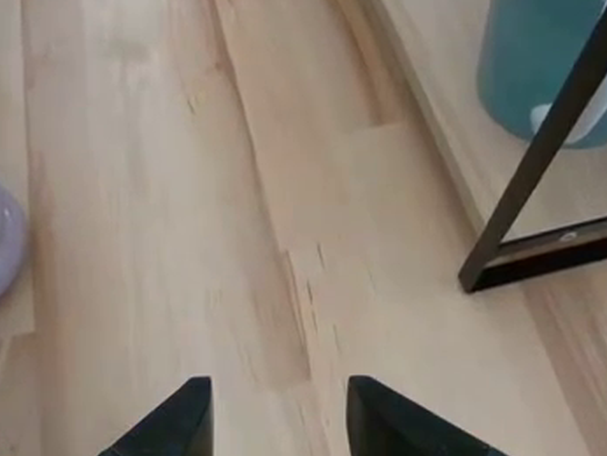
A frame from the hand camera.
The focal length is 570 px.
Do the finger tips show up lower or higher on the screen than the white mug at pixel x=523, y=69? Lower.
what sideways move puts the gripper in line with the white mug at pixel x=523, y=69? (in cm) Right 11.0 cm.
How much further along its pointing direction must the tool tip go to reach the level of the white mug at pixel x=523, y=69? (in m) 0.161 m.
